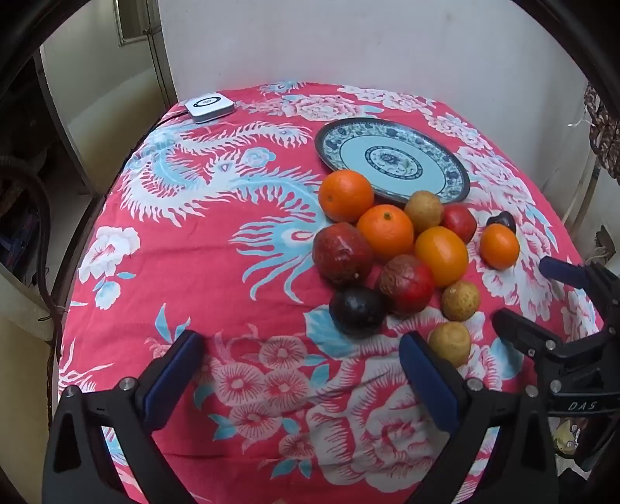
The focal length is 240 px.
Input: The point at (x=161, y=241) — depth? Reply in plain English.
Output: The camera sees the point at (x=161, y=241) at a depth of 14.7 centimeters.
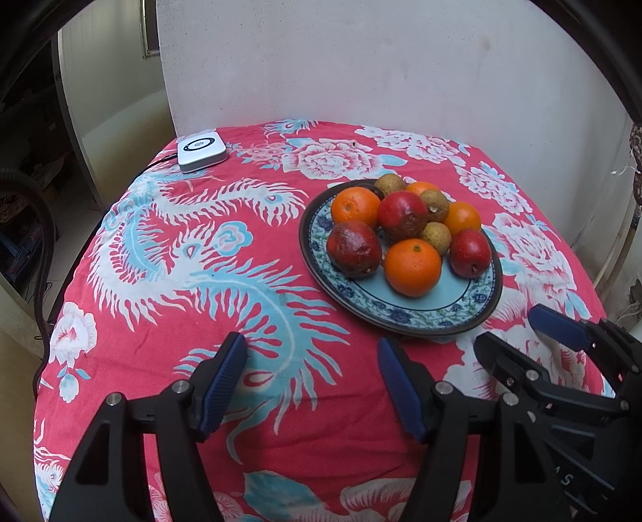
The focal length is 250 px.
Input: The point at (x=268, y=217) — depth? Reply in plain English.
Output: The camera sees the point at (x=268, y=217) at a depth of 18.5 centimeters.
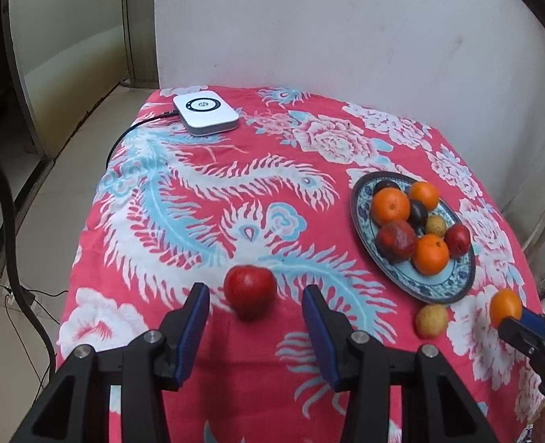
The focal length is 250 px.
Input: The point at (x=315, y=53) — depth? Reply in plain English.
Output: The camera sees the point at (x=315, y=53) at a depth of 30.5 centimeters.
